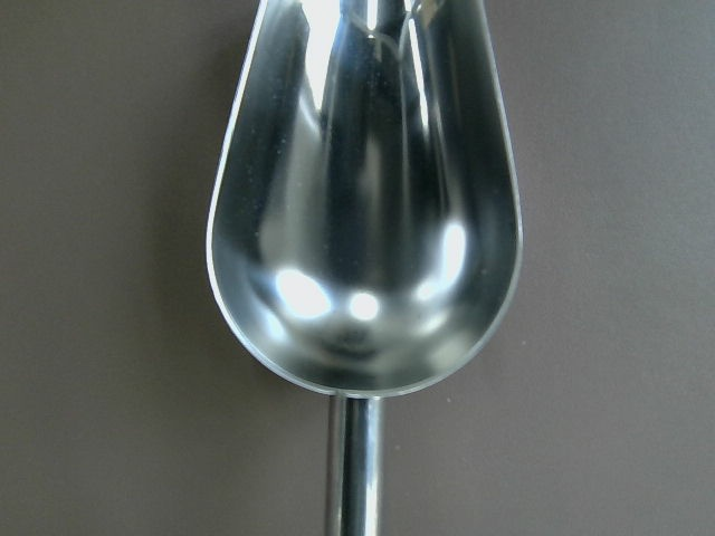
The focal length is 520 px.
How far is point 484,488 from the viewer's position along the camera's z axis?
0.681ft

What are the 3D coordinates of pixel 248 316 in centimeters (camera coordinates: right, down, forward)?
(-3.5, 1.6, 16.4)

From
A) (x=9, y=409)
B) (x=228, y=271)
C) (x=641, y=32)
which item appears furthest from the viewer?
(x=9, y=409)

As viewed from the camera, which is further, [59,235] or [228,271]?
[59,235]

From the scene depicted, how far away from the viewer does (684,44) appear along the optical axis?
18.8cm

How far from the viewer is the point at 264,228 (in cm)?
17.4

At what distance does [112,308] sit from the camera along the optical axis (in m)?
0.209

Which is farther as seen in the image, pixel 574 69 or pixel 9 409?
pixel 9 409

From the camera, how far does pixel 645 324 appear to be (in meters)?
0.198

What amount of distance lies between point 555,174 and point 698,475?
0.432ft

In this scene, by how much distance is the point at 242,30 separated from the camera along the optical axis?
7.70 inches

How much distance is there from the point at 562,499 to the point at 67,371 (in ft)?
0.680

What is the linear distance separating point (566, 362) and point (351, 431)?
89 millimetres

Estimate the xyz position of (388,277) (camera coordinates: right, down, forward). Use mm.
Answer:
(10, 4, 177)

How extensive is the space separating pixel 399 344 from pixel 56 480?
0.162 meters

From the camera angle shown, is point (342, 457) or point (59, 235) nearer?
point (342, 457)

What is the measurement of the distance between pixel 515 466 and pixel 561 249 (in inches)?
3.46

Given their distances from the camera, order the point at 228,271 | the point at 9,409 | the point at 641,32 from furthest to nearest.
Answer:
1. the point at 9,409
2. the point at 641,32
3. the point at 228,271

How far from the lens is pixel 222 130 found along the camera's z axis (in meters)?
0.200

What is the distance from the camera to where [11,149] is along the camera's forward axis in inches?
8.05

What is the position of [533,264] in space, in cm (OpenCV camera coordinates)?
(6.7, -0.1, 19.8)

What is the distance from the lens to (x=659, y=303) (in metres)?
0.197

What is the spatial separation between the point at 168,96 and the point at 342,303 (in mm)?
106
